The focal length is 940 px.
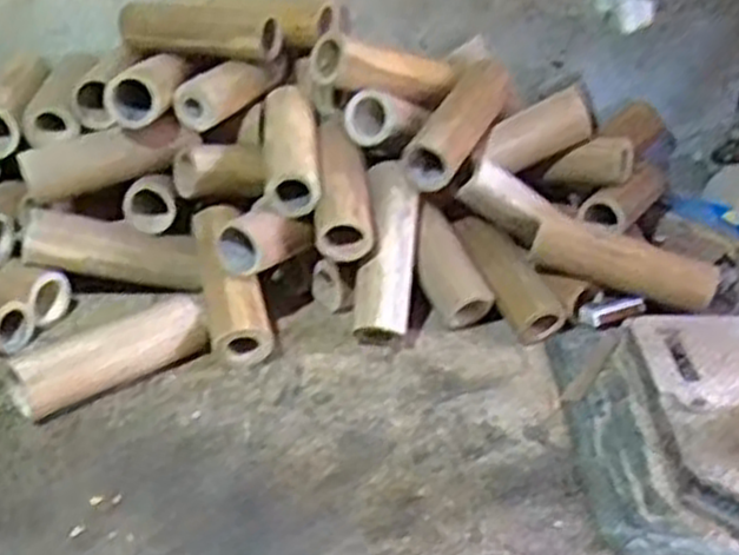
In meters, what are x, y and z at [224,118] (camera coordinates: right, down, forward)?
(-0.150, -0.163, 0.984)

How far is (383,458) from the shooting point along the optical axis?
777mm

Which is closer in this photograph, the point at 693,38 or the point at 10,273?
the point at 10,273

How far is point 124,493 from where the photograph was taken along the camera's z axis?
745mm

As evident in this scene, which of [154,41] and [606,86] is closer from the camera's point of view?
[154,41]

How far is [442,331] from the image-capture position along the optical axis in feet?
3.15

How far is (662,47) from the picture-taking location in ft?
3.85

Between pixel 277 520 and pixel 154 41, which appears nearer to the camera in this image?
pixel 277 520

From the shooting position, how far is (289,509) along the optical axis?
28.42 inches

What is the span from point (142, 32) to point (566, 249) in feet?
1.68

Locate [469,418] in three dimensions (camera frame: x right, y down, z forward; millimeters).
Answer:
(90, 127, 837)

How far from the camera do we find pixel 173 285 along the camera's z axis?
0.96 meters

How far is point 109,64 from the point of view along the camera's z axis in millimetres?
1095

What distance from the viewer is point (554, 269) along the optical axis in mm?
968

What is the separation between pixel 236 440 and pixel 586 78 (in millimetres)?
660

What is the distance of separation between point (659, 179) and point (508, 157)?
209 mm

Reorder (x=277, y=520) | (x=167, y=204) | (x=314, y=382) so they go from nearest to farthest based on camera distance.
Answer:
(x=277, y=520) < (x=314, y=382) < (x=167, y=204)

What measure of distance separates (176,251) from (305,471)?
1.001ft

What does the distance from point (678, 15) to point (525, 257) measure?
0.38 m

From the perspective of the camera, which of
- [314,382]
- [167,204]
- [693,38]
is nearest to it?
[314,382]

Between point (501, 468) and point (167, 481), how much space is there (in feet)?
0.91

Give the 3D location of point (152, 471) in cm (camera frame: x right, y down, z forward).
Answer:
(-18.0, 16.2, 76.7)

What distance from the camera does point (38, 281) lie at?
36.80 inches
